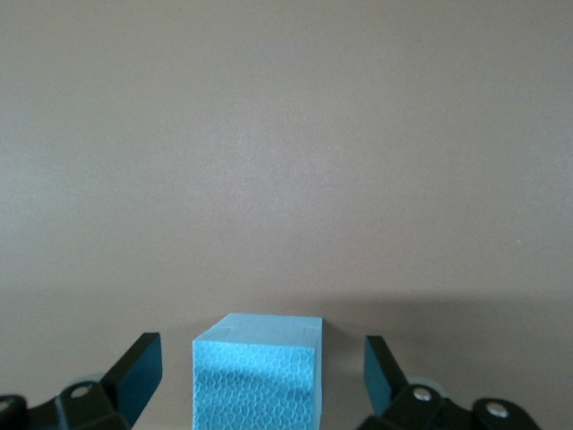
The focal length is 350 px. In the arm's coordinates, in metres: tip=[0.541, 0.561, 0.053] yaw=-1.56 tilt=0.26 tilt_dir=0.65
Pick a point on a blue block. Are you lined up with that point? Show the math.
Blue block: pixel (258, 376)
Going straight down, the gripper lands at: (266, 342)
Gap right in the image ≈ -0.003 m
Gap up in the image ≈ -0.014 m
Image right, in the arm's axes = (cos(yaw), sin(yaw)) = (cos(-1.56), sin(-1.56)) = (0.011, -1.000)
Image up, in the arm's axes = (-sin(yaw), cos(yaw)) = (1.000, 0.011)
Move = gap right × image right + gap up × image up = -0.003 × (0.011, -1.000) + (-0.014) × (1.000, 0.011) = (-0.014, 0.003) m
Goal = tip + move = (0.541, 0.561) + (-0.014, 0.003) = (0.527, 0.564) m
Distance to move = √((-0.014)² + 0.003²) = 0.014 m
Lined up (within 0.02 m)? 0.014 < 0.02, so yes
